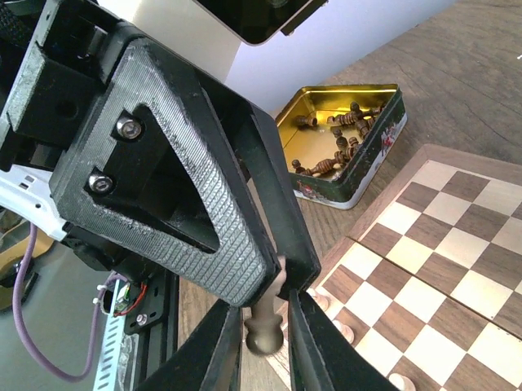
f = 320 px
fingertip distance (the gold tin located at (308,142)): 16.9 inches.
the board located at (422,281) forward separation from the jaw tips along the gripper's pointing direction: 5.6 inches.
left or right from the fingertips to the board: Right.
